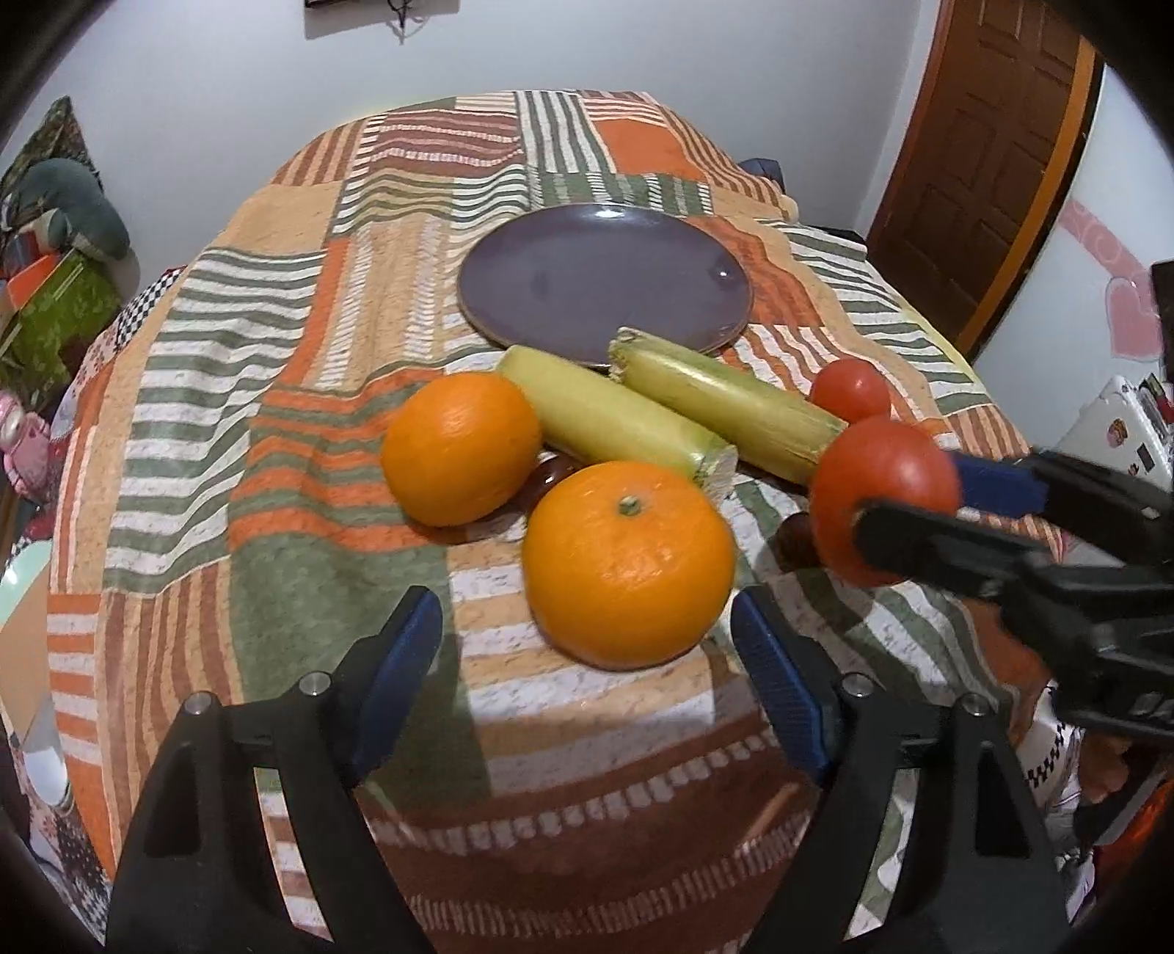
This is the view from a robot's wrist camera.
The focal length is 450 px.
[request] How do I get the orange at (625, 551) to the location of the red tomato at (850, 389)? Answer in camera directions: left/right, up/down, forward/back. I need it in centimetres. Use signs: + is right and up and forward.
[reply] [11.4, 6.0, 6.7]
[request] Which way, left or right, should the dark purple plate at (560, 276) be dragged across the image to reach the red tomato at (850, 389)?
[reply] right
[request] With respect to the camera, is the orange at (625, 551) moved farther or closer when it's brought to the dark purple plate at (560, 276)?
[reply] farther
[request] Is the orange at (625, 551) thinner than 10 cm in width? Yes or no?
[reply] yes
[request] On screen, relative to the dark purple plate at (560, 276), is the orange at (625, 551) up or down?
[reply] down
